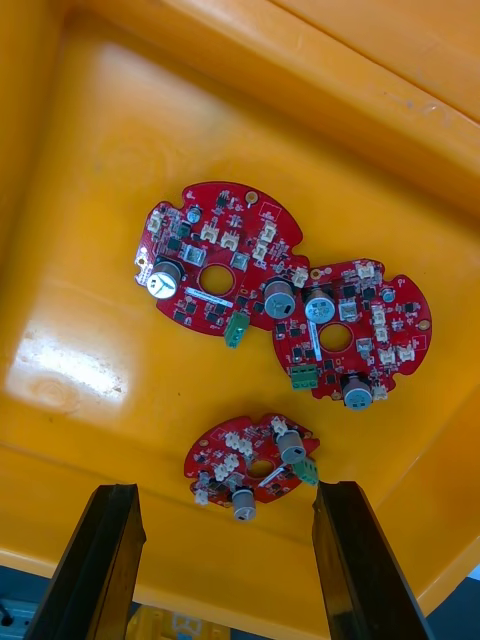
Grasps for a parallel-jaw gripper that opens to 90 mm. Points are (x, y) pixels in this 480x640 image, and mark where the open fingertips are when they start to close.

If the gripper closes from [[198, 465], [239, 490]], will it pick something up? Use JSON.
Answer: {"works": false, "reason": "too_narrow"}

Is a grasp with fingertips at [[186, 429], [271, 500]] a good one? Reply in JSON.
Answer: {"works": true}

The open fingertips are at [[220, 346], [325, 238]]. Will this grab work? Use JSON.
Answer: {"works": true}

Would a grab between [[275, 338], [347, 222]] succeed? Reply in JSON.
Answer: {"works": true}

